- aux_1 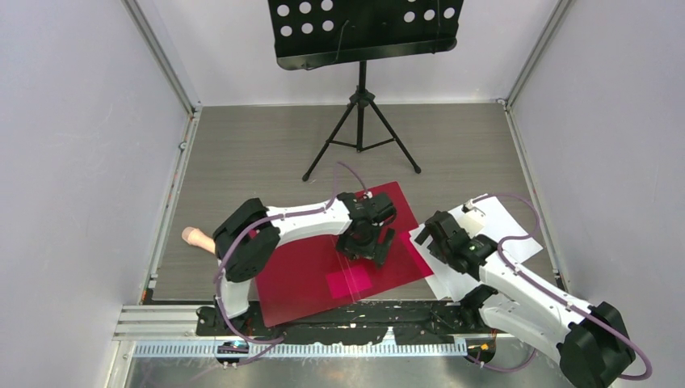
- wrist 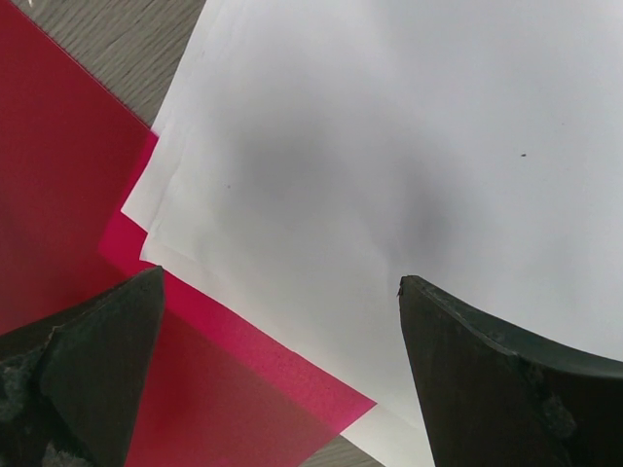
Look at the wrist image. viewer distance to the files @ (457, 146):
152 mm.
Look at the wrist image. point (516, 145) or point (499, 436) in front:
Point (499, 436).
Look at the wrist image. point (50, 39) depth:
176 mm.
